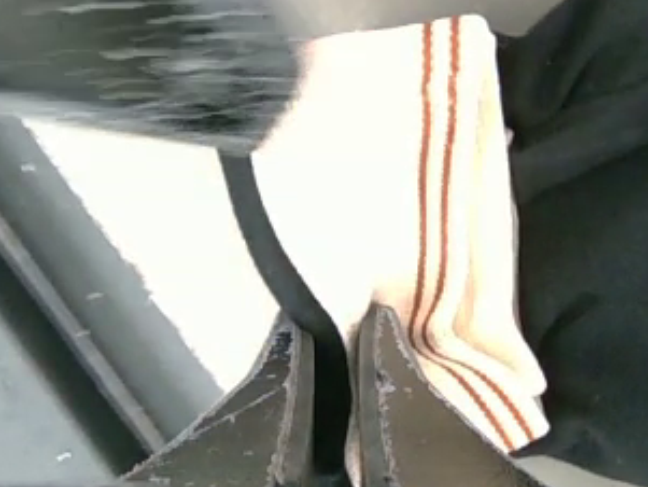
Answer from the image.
the surface at (57, 242) or the surface at (442, 26) nearer to camera the surface at (442, 26)
What distance is the surface at (117, 397) from the camera at? 0.216 m
Compared with the surface at (614, 429), is the surface at (190, 455) closer to the camera? Reply YES or NO. YES
What is the distance between the surface at (57, 242) and the surface at (214, 98), measured point to point? 0.149 m
From the camera, how far is the surface at (229, 425)? 0.094 m
the camera and the surface at (214, 98) less than 0.038 m apart? Reply YES or NO. NO
So how far is the surface at (117, 397) from the surface at (442, 26)? 0.129 m
